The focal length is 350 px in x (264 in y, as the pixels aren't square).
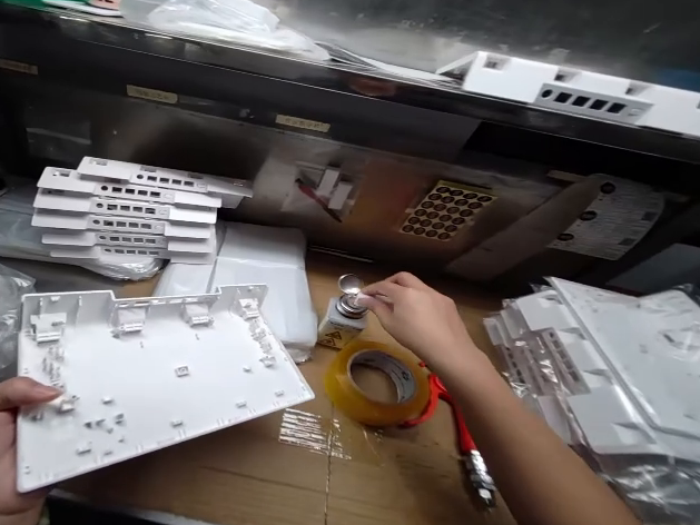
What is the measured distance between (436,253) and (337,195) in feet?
0.81

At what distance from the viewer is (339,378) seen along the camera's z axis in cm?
42.2

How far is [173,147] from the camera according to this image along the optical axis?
0.58m

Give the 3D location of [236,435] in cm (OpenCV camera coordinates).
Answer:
(-12.1, 24.4, 36.7)

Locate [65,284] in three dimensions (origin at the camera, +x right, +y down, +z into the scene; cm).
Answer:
(-41.2, 4.5, 43.1)

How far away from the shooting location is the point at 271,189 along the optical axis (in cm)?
59.3

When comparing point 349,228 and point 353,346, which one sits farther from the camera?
point 349,228

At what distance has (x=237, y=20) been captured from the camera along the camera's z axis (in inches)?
12.07

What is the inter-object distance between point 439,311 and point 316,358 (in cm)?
19.6

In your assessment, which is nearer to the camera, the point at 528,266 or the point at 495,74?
the point at 495,74

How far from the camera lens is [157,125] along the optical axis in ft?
1.90

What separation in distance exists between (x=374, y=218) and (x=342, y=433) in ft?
1.37

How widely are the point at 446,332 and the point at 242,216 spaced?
1.376 ft

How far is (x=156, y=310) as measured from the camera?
30.6cm

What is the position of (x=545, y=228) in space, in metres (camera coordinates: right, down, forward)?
(0.305, -0.075, 0.654)

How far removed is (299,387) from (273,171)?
18.57 inches

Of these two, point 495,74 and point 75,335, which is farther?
point 495,74

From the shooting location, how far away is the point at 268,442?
377 millimetres

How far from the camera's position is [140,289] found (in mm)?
461

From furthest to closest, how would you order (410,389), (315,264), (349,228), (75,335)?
(315,264)
(349,228)
(410,389)
(75,335)

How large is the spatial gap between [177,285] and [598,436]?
48.9cm

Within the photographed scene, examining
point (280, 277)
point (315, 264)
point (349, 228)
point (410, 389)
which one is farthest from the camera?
point (315, 264)

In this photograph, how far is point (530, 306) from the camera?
0.54m
